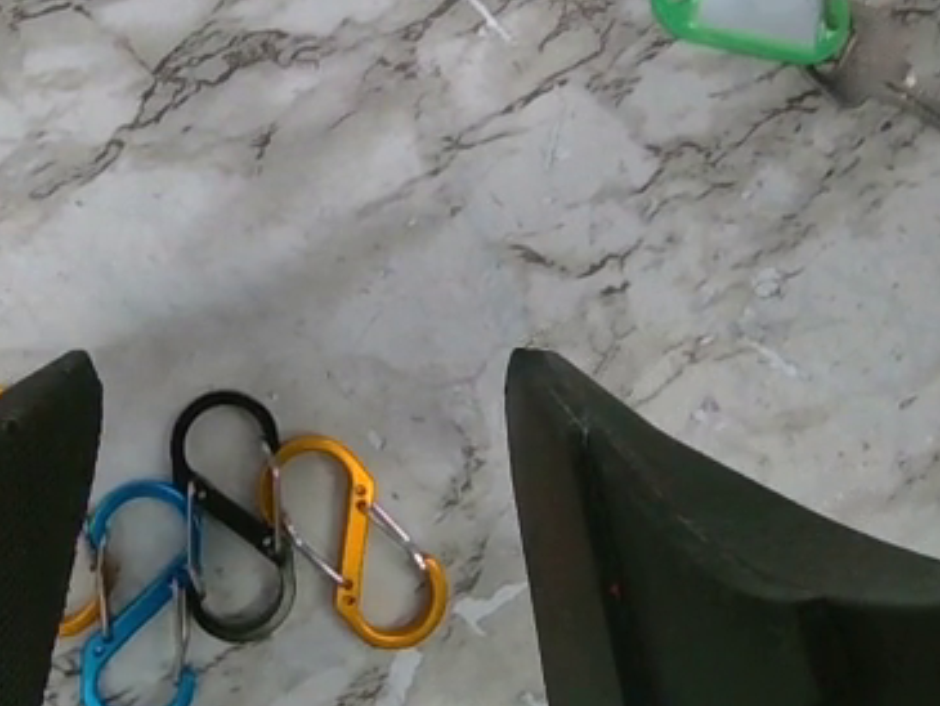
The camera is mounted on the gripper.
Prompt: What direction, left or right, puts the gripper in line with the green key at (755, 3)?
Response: Right, judging by the image.

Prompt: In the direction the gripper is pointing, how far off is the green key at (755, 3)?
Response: 4.4 in from the fingertips.

